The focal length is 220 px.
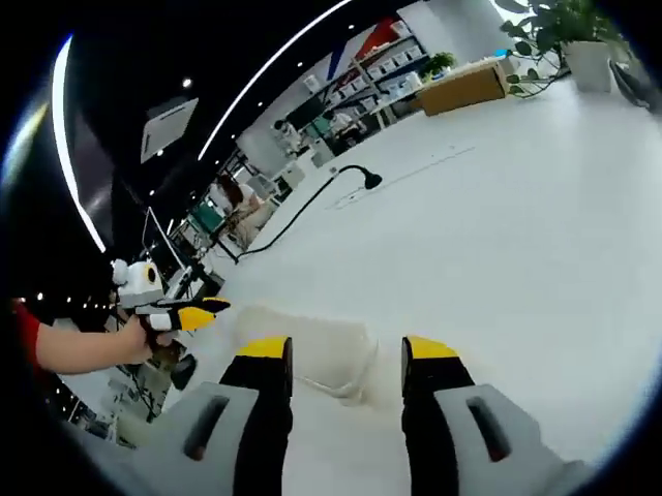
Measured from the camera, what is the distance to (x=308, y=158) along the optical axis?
405.8 centimetres

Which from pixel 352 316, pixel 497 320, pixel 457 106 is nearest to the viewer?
pixel 497 320

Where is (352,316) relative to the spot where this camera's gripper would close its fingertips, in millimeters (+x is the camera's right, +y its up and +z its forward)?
(-2, -22, 84)

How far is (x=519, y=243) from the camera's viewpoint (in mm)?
143

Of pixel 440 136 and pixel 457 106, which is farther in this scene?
pixel 457 106

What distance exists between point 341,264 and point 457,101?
0.622 meters

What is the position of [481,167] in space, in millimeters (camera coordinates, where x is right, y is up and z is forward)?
(196, 103, 253)

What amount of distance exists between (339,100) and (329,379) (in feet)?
20.373

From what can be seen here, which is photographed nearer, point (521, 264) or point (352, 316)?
point (521, 264)

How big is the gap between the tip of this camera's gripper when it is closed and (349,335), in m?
0.077

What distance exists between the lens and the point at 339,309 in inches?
9.13

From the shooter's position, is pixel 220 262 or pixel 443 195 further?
pixel 220 262

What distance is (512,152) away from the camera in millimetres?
228

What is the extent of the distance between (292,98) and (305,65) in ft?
3.512

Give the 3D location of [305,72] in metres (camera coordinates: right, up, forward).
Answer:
(-1.034, 4.660, 4.708)

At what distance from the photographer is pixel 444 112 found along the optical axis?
572 mm

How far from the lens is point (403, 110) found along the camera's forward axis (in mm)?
4238

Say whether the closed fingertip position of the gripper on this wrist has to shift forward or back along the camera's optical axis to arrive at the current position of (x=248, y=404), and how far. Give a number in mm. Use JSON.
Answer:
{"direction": "back", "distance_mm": 79}

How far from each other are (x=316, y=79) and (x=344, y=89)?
901mm

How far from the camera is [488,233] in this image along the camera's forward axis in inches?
6.93

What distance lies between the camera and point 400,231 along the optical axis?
0.268 m

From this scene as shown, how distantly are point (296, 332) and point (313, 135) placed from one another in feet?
15.447

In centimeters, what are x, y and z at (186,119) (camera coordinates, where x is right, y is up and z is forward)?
(-261.2, 202.9, 254.0)

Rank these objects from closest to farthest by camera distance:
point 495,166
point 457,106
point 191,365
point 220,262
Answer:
point 495,166, point 191,365, point 457,106, point 220,262

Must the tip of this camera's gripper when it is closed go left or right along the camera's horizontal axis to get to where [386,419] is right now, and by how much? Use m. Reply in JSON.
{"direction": "right", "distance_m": 0.019}

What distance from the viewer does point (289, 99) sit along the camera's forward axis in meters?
5.121

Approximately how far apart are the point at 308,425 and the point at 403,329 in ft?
0.394
